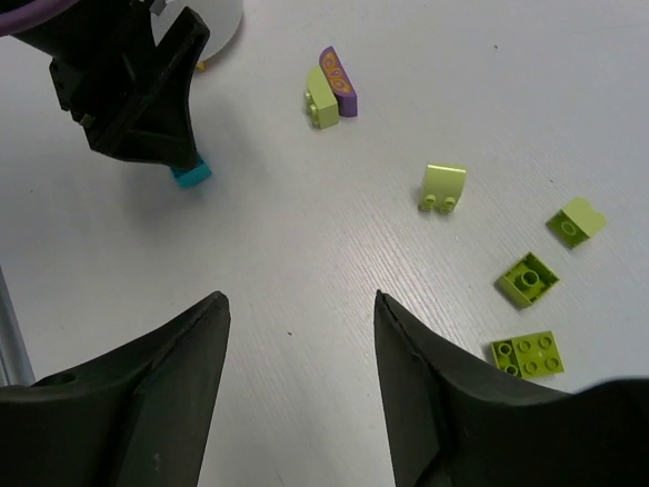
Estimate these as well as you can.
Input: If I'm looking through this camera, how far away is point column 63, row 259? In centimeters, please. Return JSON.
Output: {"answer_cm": 40.7}
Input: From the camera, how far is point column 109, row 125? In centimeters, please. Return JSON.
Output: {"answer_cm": 25.5}
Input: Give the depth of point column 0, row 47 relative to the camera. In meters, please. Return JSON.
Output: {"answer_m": 0.500}
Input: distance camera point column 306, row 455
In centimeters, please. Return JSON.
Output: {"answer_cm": 33.6}
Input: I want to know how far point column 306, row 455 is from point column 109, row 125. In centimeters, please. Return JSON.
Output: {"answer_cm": 27.4}
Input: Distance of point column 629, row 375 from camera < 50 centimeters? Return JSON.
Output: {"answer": true}
